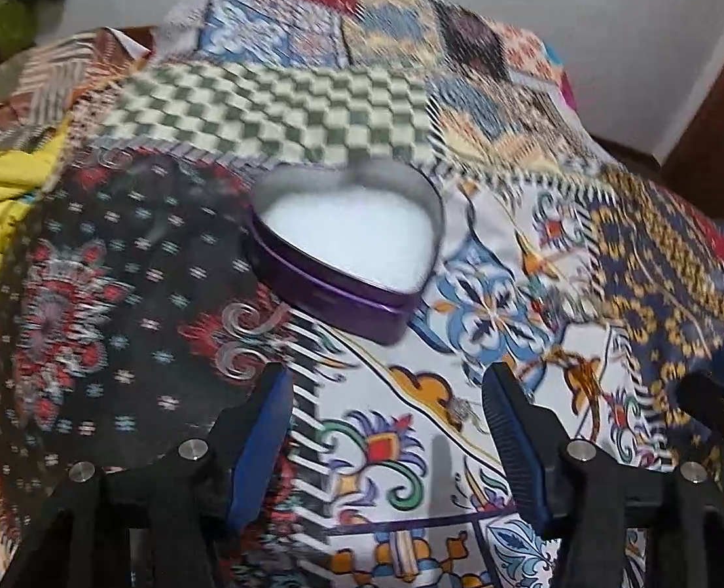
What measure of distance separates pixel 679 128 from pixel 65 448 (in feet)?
8.245

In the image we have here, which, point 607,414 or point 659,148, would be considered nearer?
point 607,414

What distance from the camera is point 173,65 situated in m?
0.254

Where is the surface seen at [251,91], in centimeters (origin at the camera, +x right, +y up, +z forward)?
(-8.6, 15.0, 26.7)

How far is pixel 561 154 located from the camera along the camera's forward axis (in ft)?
1.327

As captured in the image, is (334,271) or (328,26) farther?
(328,26)

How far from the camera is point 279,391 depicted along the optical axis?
0.351 ft

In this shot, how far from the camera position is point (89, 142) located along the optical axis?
20.8 centimetres

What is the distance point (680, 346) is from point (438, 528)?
201 millimetres

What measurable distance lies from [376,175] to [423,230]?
4.7 centimetres

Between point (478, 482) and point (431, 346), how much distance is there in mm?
68

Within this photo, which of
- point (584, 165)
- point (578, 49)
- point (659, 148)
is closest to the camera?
point (584, 165)

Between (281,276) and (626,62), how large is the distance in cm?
200.1

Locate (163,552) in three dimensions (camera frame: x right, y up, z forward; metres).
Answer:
(-0.032, -0.042, 0.049)

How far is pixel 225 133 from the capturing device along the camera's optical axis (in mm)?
243

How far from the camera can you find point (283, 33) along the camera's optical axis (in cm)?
47.1

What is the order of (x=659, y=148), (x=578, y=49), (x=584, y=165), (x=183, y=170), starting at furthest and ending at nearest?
(x=659, y=148) → (x=578, y=49) → (x=584, y=165) → (x=183, y=170)

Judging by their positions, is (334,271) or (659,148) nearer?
(334,271)

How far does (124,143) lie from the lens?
0.211 metres

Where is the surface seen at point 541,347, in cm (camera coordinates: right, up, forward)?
(9.6, -3.0, 19.9)

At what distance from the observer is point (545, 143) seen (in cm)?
52.8

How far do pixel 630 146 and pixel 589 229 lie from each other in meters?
2.143

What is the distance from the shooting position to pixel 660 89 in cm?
143.1
